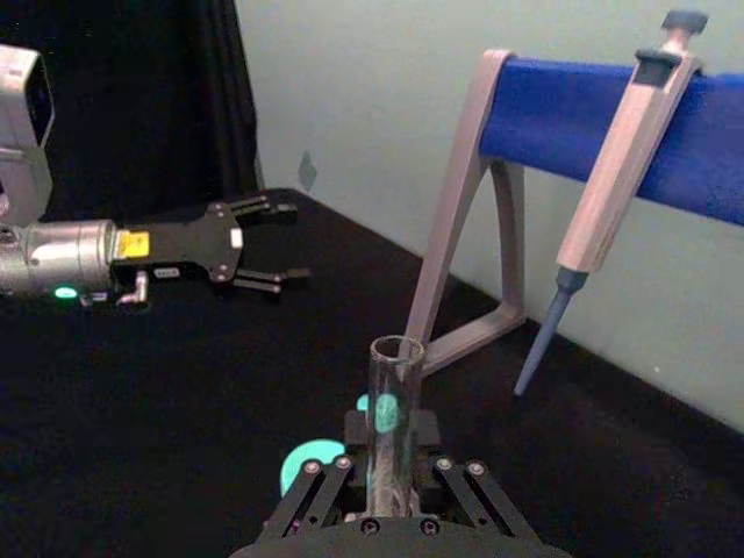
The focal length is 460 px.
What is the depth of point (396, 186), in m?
0.642
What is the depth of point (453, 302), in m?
0.536
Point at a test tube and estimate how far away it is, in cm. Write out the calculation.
Location: (393, 477)
Opposite edges: (366, 424), (415, 428)
Apparent size = sqrt((415 - 366)**2 + (428 - 424)**2) = 49 px
Actual size ~ 1.5 cm
Depth = focal length * actual size / apparent size = 460 * 1.5 / 49 = 14.1 cm
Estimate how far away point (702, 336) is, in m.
0.372
